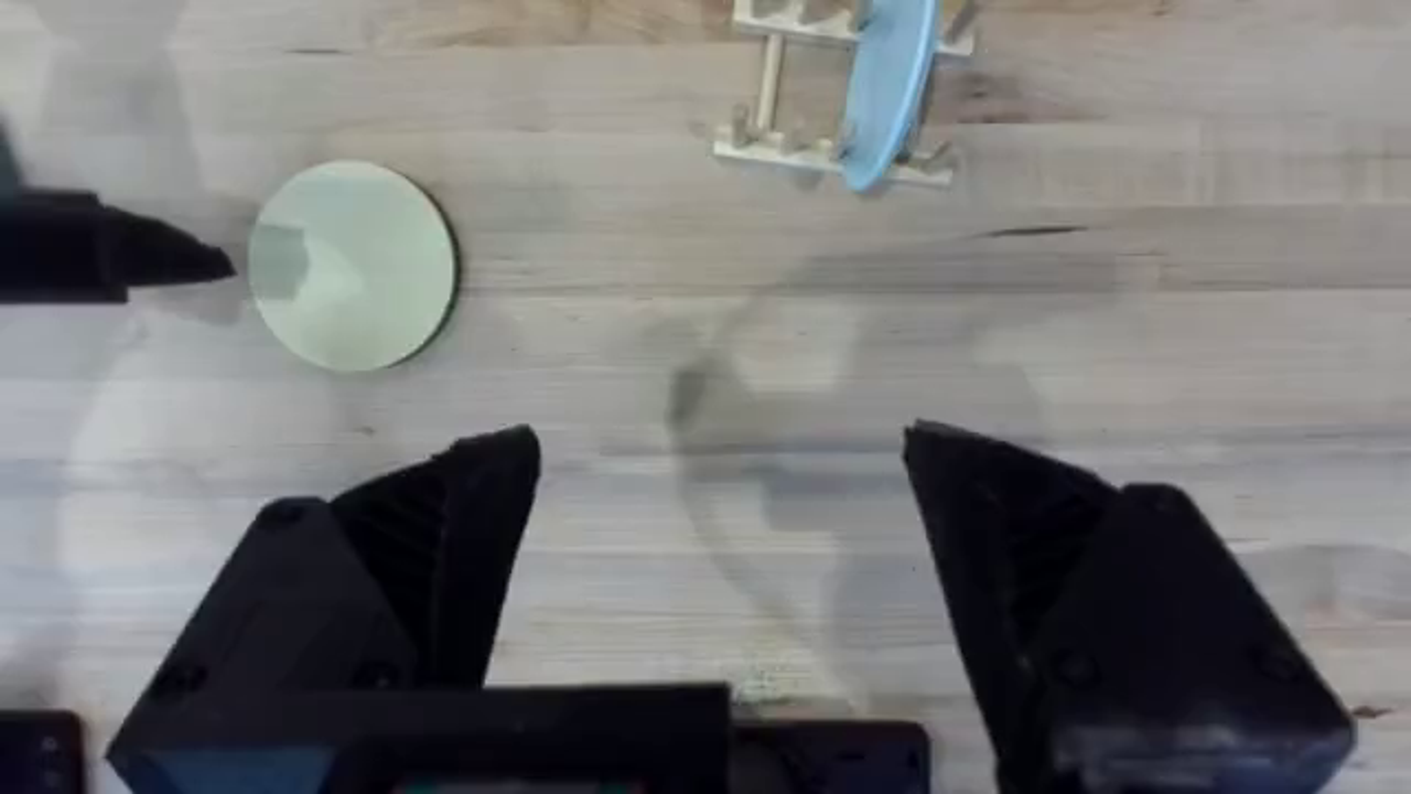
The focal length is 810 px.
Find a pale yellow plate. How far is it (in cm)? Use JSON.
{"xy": [349, 239], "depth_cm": 45.2}
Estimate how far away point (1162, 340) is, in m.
0.442
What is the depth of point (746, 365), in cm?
45.1
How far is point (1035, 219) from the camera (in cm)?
44.0
